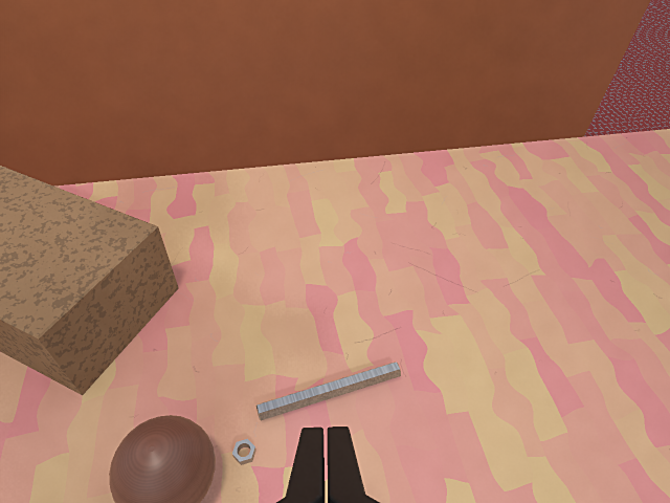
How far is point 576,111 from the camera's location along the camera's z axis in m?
0.71

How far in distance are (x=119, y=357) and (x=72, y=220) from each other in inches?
3.14

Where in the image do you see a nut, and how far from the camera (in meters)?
(242,445), 0.228 meters

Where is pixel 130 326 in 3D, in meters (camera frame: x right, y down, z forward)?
(-0.115, 0.042, 0.262)

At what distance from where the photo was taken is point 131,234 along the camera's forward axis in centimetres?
25.0

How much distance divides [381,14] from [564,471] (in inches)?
19.71

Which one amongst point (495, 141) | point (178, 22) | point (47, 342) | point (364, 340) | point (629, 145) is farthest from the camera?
point (495, 141)

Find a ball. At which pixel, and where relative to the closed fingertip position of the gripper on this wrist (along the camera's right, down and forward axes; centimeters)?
(162, 463), offset (-6.5, 3.1, 6.4)

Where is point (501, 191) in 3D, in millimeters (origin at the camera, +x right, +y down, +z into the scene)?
(133, -48, 374)

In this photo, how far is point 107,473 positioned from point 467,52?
1.947 feet

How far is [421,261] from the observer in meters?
0.32

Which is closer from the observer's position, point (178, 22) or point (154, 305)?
point (154, 305)

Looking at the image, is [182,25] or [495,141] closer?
[182,25]

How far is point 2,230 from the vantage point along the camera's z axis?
0.25m

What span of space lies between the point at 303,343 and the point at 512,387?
0.12 metres

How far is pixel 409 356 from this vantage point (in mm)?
268

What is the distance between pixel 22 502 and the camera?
210mm

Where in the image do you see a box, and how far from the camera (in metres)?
[74, 280], 0.227 metres

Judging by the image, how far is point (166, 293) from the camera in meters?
0.28

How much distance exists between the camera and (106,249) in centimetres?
24.1
